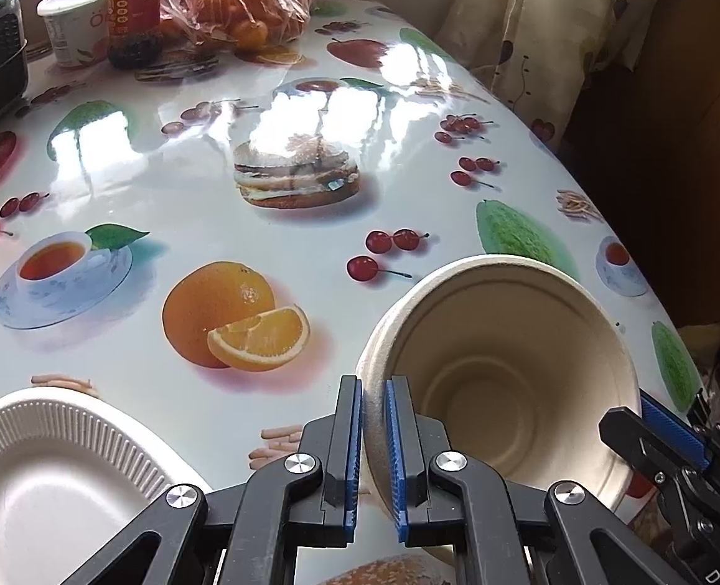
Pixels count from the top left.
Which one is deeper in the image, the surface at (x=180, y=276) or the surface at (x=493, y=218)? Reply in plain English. Of the surface at (x=493, y=218) and the surface at (x=180, y=276), the one farther from the camera is the surface at (x=493, y=218).
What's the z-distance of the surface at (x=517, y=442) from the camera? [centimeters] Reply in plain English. Measured from the camera, the surface at (x=517, y=442) is 16.9 cm away.
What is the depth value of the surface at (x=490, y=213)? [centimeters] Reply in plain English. In this image, the depth of the surface at (x=490, y=213) is roughly 29.7 cm.
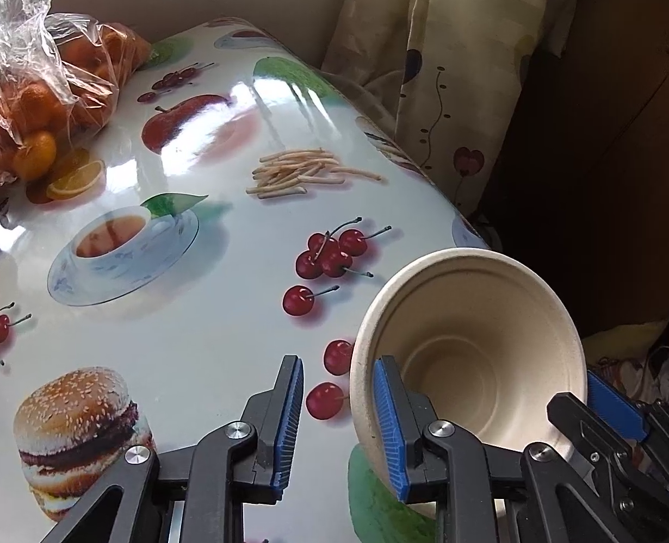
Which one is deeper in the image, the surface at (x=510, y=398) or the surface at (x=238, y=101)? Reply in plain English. Of the surface at (x=238, y=101) and the surface at (x=510, y=398), the one farther from the camera is the surface at (x=238, y=101).
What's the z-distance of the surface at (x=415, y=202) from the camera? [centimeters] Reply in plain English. Measured from the camera, the surface at (x=415, y=202) is 23.5 cm away.
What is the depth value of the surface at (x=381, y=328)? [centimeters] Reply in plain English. In this image, the depth of the surface at (x=381, y=328) is roughly 14.0 cm.
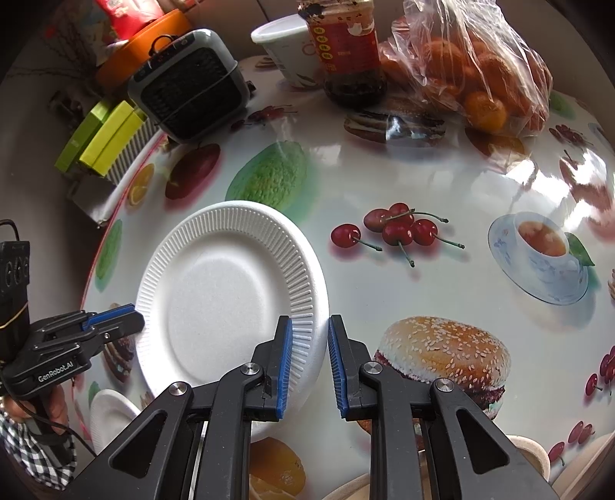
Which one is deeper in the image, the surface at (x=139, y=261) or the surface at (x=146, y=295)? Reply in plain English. Of the surface at (x=146, y=295) and the surface at (x=139, y=261), the one farther from the camera is the surface at (x=139, y=261).
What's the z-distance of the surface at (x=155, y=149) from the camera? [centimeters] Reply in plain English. Measured from the camera, the surface at (x=155, y=149) is 30.0 cm away.
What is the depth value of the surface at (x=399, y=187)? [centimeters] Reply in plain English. In this image, the depth of the surface at (x=399, y=187) is roughly 15.3 cm.
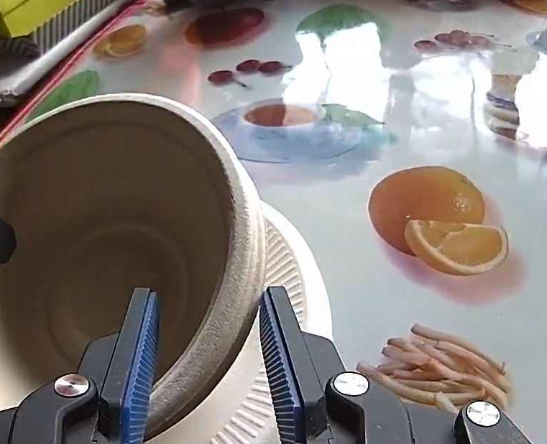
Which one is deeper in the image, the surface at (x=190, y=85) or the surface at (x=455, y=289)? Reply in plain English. Of the surface at (x=455, y=289) and the surface at (x=190, y=85), the one farther from the camera is the surface at (x=190, y=85).
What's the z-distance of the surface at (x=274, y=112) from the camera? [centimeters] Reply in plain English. Measured from the camera, the surface at (x=274, y=112) is 30.5 cm away.
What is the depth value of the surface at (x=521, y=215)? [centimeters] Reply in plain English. In this image, the depth of the surface at (x=521, y=215) is roughly 21.4 cm.
